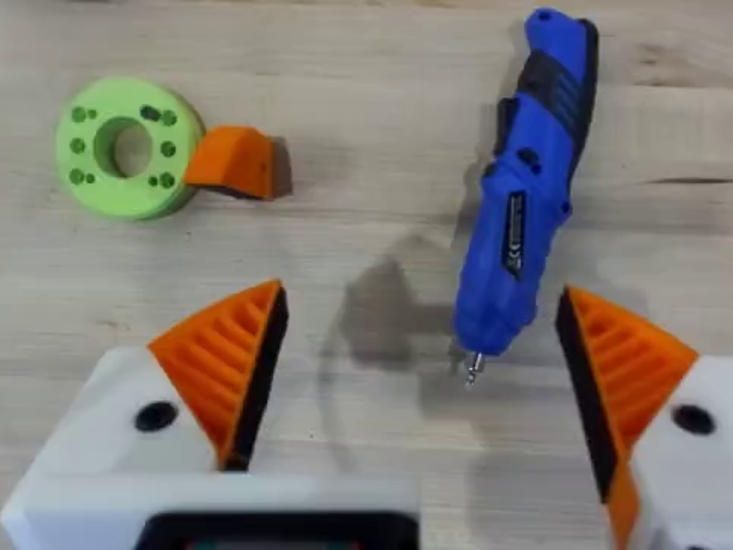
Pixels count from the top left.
> How far into the scene is the spot at x=84, y=228, counting from the camera in inches?
Roughly 15.1 inches
> Give the 3D distance separating the spot at x=406, y=202 and the spot at x=419, y=262. Give it in inches.
Roughly 1.5 inches
> I'm trying to figure out if the green disc at x=129, y=145 or the screwdriver at x=527, y=196 is closer to the camera. Which?
The screwdriver
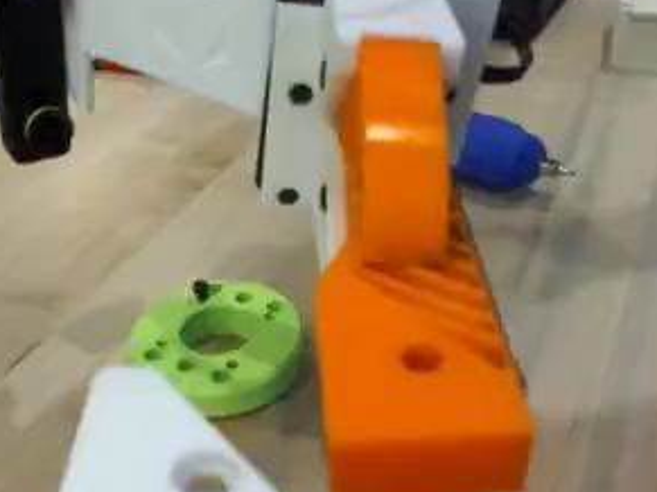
> How far into the scene is the spot at x=396, y=434, counting from the camera in inches?
Roughly 5.9 inches
> Give the 3D distance separating the spot at x=400, y=68 and the spot at x=290, y=1. Give it in inches.
Roughly 3.2 inches
> I'm trying to figure out if the spot at x=400, y=68 or the spot at x=305, y=46 is closer to the camera. Which?
The spot at x=400, y=68
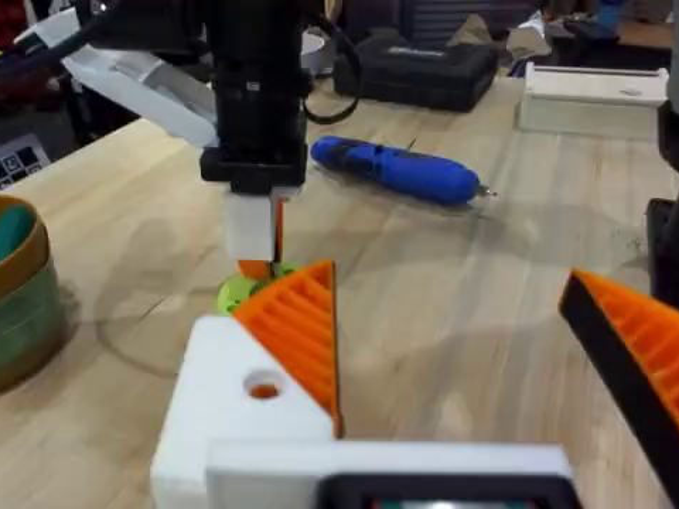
> How far into the scene is the dark case at x=423, y=67, counting from the camera in inches?
Roughly 30.8 inches
> Give the 3D distance separating the dark case at x=423, y=67 and the pale tray at x=594, y=98. Give it in inches.
Roughly 9.5 inches
> I'm trying to figure out if the pale tray at x=594, y=98 or the spot at x=416, y=423 is closer to the camera. Which?
The spot at x=416, y=423
